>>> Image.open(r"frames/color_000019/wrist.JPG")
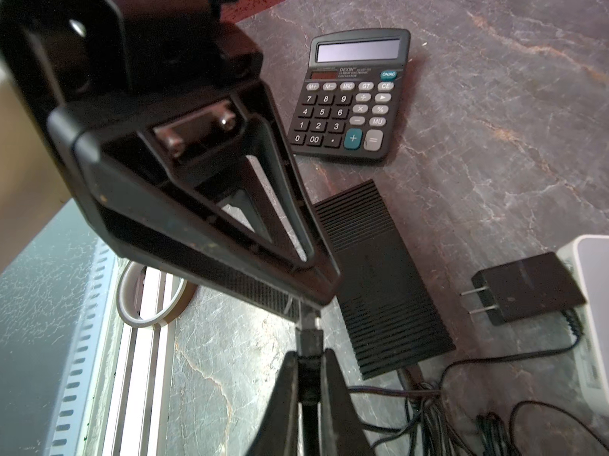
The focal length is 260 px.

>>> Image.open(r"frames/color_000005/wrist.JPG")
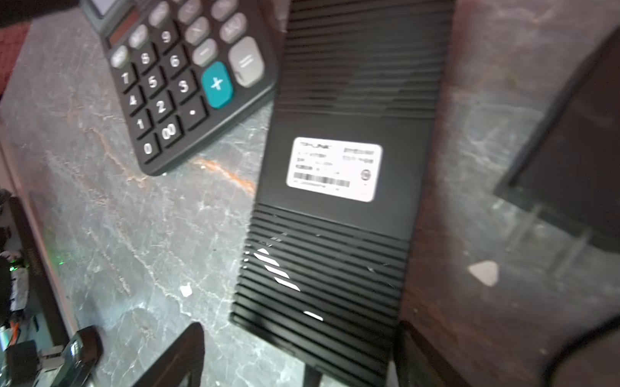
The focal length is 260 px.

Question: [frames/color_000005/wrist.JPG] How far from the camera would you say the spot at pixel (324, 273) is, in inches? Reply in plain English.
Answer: Approximately 3.9 inches.

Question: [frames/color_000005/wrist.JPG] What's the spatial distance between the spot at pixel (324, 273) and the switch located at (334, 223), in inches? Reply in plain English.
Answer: 0.7 inches or so.

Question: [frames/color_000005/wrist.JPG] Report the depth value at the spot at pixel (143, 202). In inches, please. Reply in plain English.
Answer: 7.2 inches or so.

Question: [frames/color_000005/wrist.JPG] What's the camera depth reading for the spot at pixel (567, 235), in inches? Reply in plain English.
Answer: Looks like 3.7 inches.

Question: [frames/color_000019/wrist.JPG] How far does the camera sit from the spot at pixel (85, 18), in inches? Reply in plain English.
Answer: Roughly 2.4 inches from the viewpoint.

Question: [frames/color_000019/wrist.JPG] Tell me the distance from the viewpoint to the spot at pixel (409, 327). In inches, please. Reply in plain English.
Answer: I'd estimate 7.2 inches.

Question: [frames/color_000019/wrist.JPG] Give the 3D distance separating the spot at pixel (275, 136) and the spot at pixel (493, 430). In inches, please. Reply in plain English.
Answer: Somewhere around 8.0 inches.

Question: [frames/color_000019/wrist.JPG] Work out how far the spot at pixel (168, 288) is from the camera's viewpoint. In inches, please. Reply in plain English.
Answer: The spot at pixel (168, 288) sits about 11.3 inches away.

